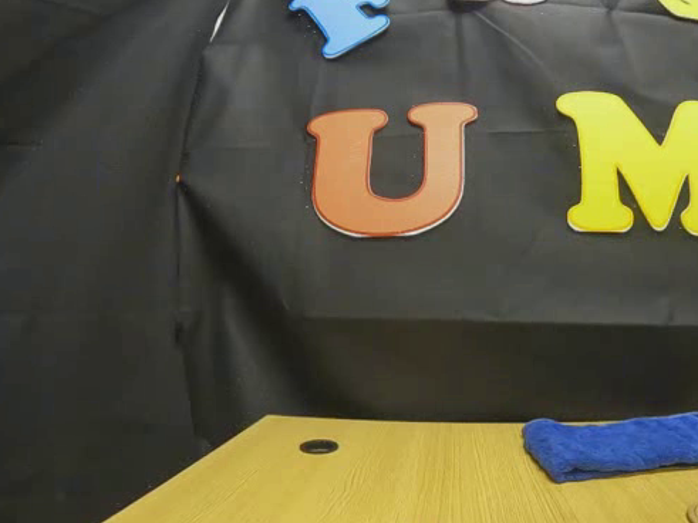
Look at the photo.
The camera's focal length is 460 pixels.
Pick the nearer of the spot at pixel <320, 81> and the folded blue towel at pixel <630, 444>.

the folded blue towel at pixel <630, 444>

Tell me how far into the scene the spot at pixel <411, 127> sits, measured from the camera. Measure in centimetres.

80.2 centimetres

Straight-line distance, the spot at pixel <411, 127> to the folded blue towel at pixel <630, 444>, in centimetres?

68.4 centimetres

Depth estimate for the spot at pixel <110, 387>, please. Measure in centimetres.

68.4 centimetres

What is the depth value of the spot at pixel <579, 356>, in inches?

24.6 inches

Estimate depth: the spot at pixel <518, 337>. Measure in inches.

26.0 inches

